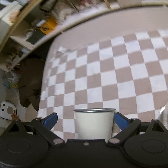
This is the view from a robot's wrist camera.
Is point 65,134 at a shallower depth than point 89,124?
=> no
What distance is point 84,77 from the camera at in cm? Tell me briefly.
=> That's 26.9 cm.
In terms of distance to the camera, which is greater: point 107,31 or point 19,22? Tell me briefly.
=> My answer is point 19,22.
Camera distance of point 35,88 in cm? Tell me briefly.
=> The camera is 52.1 cm from point 35,88.
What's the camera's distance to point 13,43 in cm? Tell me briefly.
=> 85.3 cm or so.
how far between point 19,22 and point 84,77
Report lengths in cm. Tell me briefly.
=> Roughly 60.9 cm in a straight line.
